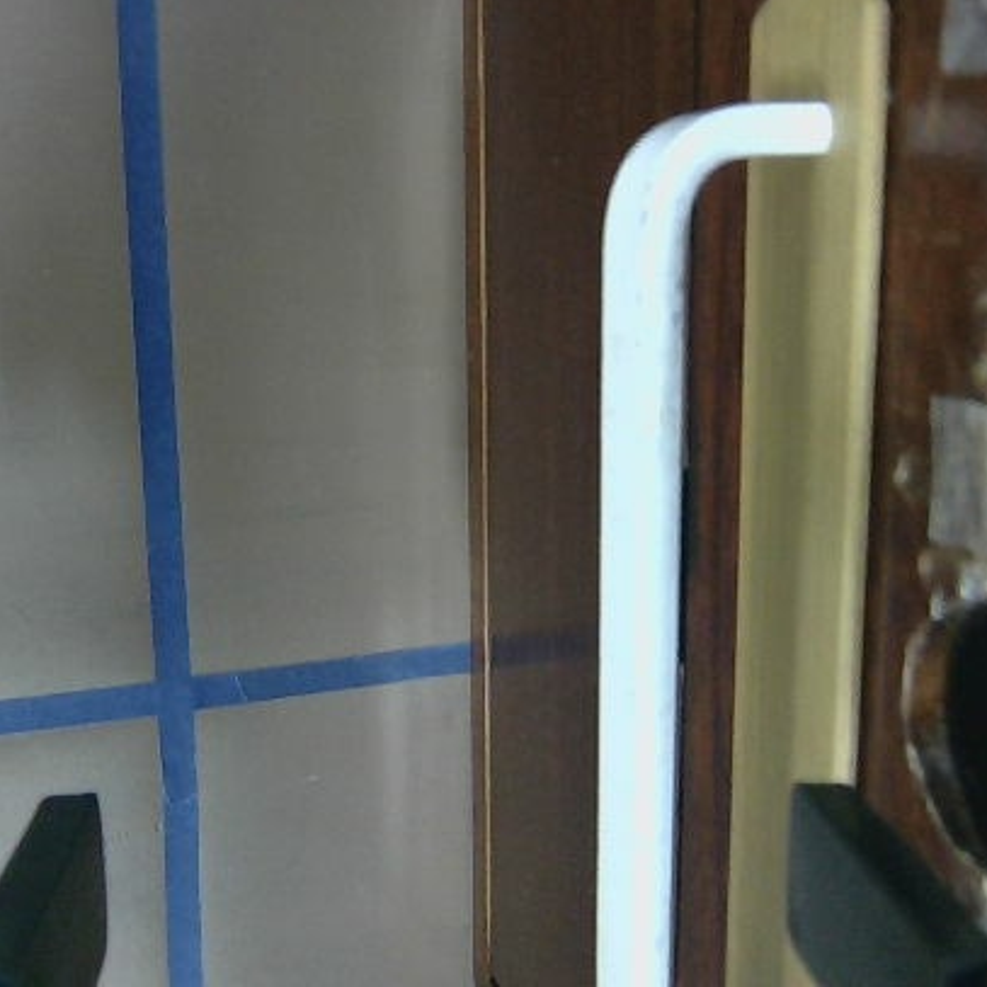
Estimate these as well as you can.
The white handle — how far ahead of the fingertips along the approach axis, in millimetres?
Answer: 11
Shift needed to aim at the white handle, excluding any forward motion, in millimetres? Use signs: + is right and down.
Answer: [32, -91]
